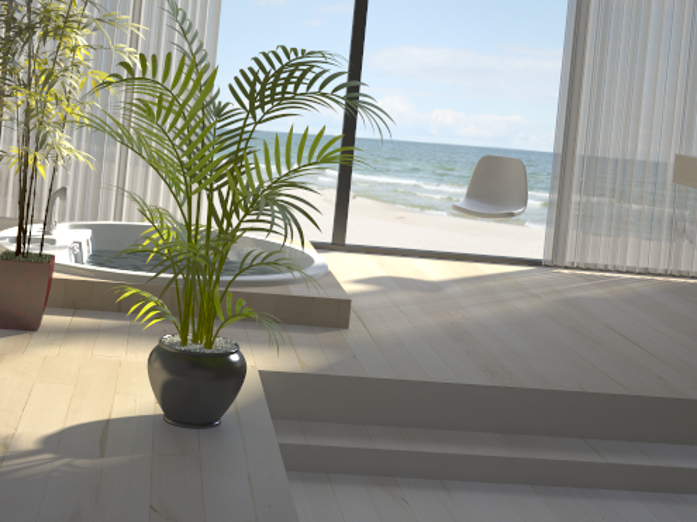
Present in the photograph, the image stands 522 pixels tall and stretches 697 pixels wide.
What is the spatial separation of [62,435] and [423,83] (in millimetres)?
14530

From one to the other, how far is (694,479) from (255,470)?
5.97 feet

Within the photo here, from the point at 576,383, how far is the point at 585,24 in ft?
10.6

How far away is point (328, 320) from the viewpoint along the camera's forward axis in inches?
212

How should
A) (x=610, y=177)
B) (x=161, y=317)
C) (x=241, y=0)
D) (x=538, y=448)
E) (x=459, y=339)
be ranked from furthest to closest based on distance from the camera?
1. (x=241, y=0)
2. (x=610, y=177)
3. (x=459, y=339)
4. (x=538, y=448)
5. (x=161, y=317)

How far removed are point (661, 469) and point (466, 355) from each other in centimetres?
93

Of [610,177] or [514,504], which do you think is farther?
[610,177]

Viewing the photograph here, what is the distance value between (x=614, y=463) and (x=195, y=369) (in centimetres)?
163

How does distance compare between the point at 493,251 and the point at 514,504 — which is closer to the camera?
the point at 514,504

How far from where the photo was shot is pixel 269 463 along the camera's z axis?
11.6 feet

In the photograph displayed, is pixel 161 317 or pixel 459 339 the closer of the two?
pixel 161 317

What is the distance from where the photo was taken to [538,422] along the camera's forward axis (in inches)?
186

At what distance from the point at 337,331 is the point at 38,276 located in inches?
51.1

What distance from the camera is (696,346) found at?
19.0 feet

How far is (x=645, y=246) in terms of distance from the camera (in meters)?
7.72

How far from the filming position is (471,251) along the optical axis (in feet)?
59.1

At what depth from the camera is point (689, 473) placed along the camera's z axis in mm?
4542

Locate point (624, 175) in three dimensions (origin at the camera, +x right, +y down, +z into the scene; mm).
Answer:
(1670, -524, 7610)

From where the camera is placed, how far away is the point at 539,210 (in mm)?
17874

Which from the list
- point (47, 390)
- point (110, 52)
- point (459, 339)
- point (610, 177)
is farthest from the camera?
point (610, 177)

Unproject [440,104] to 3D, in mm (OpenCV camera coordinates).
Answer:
(1311, -2227, 17735)

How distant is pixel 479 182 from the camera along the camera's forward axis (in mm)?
7347

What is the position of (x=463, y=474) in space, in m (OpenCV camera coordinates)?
(0.39, 0.72, 4.42)
